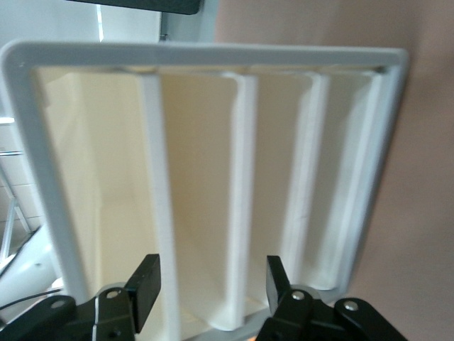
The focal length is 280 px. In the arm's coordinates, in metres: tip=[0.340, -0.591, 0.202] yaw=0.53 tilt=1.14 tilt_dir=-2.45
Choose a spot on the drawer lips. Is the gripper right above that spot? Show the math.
Drawer lips: at (237, 214)
Going straight down, the gripper lands at: (420, 215)
Gap right in the picture ~ -0.058 m
Gap up in the picture ~ 0.011 m
Picture right, in the arm's axes = (cos(yaw), sin(yaw)) = (cos(0.53), sin(0.53)) = (0.863, 0.506)
Picture up, in the arm's axes = (-sin(yaw), cos(yaw)) = (-0.506, 0.863)
Move = gap right * picture right + gap up * picture up = -0.058 * (0.863, 0.506) + 0.011 * (-0.506, 0.863) = (-0.056, -0.020) m
New position = tip + move = (0.340, -0.591) + (-0.056, -0.020) = (0.284, -0.611) m
Distance to move = sqrt((-0.056)**2 + (-0.020)**2) = 0.059 m
Lined up (within 0.02 m)? 0.059 >= 0.02, so no
